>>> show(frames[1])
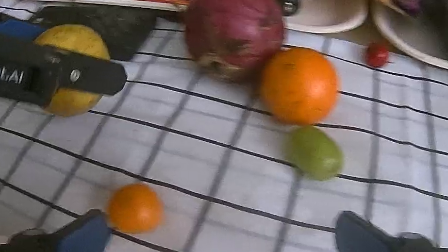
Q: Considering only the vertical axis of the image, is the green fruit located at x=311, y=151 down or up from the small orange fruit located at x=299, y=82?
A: Down
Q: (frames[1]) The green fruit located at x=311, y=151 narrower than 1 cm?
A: No
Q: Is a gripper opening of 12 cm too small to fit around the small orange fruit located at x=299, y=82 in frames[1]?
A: No
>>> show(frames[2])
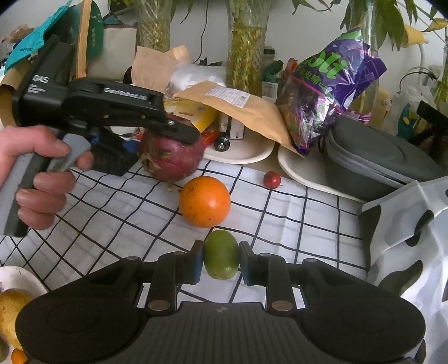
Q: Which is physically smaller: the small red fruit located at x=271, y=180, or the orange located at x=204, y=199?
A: The small red fruit
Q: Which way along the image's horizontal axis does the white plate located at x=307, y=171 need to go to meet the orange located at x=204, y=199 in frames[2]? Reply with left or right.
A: Left
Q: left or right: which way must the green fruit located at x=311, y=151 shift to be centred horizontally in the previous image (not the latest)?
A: Left
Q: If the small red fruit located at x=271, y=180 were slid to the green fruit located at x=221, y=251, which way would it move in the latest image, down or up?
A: Down
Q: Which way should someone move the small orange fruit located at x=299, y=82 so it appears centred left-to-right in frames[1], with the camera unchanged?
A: Left
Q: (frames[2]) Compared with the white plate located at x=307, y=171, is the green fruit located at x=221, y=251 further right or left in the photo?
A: Left
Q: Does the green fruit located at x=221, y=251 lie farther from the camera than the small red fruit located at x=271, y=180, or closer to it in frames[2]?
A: Closer
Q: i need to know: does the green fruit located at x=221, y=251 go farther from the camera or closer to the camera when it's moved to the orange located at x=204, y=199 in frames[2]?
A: Farther
